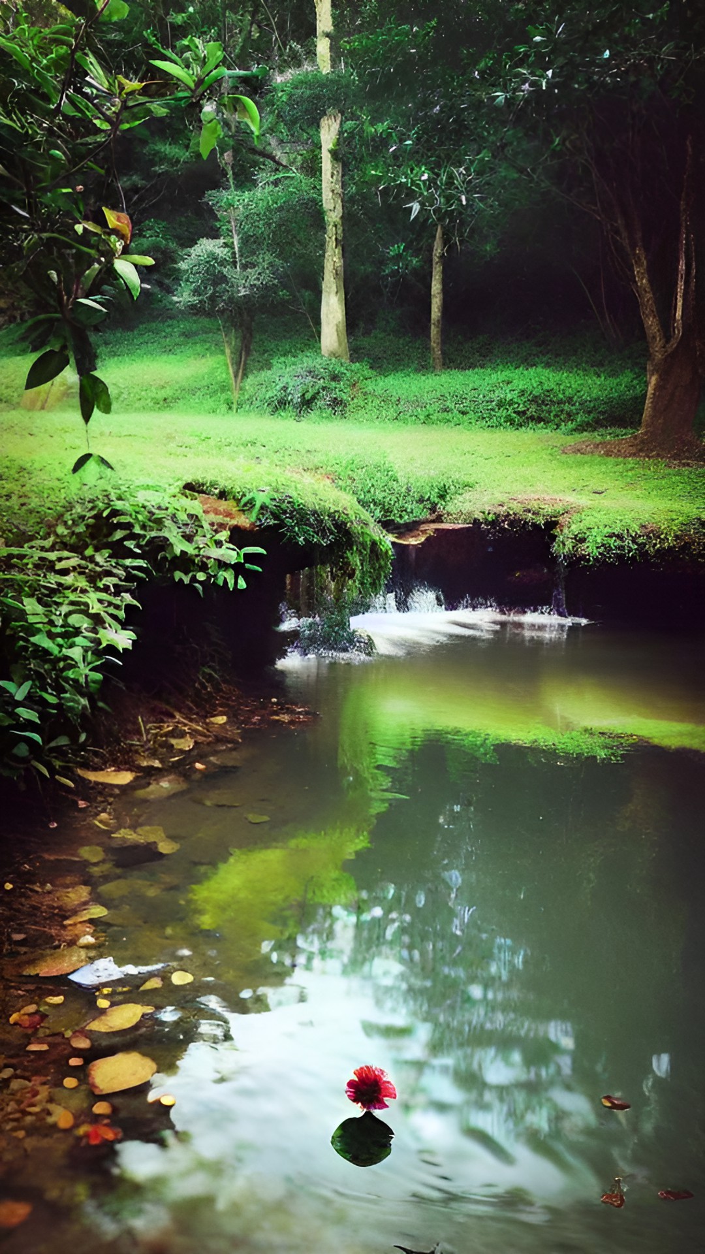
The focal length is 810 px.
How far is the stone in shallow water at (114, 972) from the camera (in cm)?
148.3
